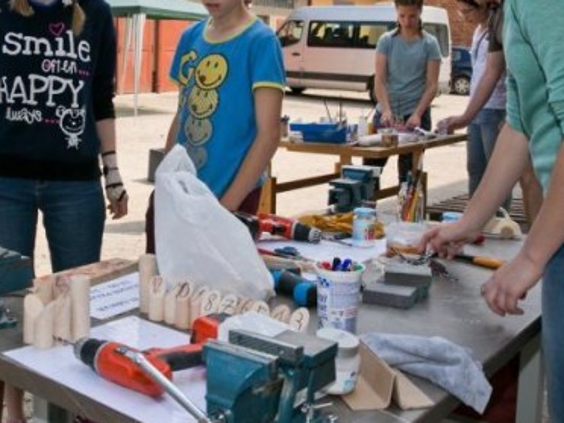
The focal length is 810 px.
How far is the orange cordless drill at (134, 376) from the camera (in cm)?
131.9
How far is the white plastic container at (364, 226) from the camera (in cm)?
239.8
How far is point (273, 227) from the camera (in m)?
2.40
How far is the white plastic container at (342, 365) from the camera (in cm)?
127.5
